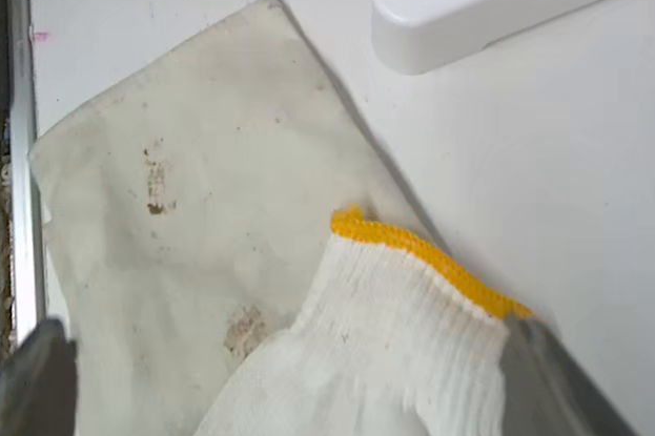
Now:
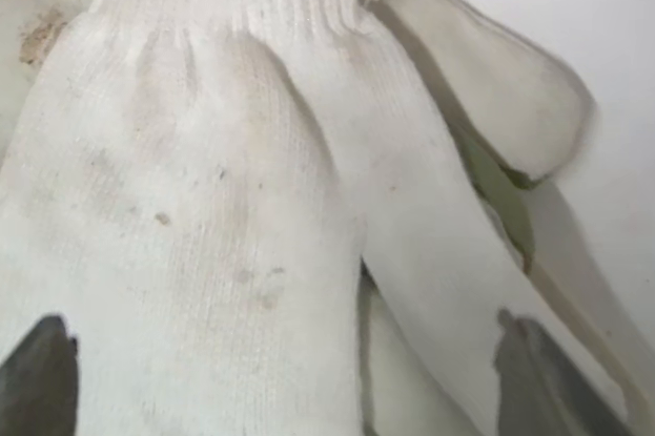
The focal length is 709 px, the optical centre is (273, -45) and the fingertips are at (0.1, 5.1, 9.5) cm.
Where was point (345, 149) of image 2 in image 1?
out of view
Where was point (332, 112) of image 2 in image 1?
out of view
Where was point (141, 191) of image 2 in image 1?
out of view
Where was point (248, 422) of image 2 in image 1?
out of view
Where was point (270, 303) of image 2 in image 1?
out of view
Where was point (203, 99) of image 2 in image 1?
out of view
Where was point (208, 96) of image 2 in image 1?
out of view
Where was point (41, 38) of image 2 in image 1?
[243, 331]
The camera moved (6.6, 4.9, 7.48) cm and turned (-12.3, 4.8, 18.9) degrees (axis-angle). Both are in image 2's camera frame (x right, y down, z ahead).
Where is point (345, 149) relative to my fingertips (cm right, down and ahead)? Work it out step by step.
Match in image 1: out of view, so can't triangulate
Depth by eye: about 17.5 cm
Right of the camera: about 1.8 cm
Down from the camera: about 4.5 cm
Offset = (right, down, depth) - fingertips = (1.8, 4.5, 17.5) - (0.1, 5.1, 9.5) = (1.7, -0.6, 8.0) cm
Between the fingers? no
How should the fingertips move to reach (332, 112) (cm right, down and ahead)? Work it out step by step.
Match in image 1: out of view, so can't triangulate
Depth by eye: about 17.6 cm
Right of the camera: about 1.5 cm
Down from the camera: about 3.7 cm
Offset = (right, down, depth) - fingertips = (1.5, 3.7, 17.6) - (0.1, 5.1, 9.5) = (1.4, -1.4, 8.1) cm
Between the fingers? no
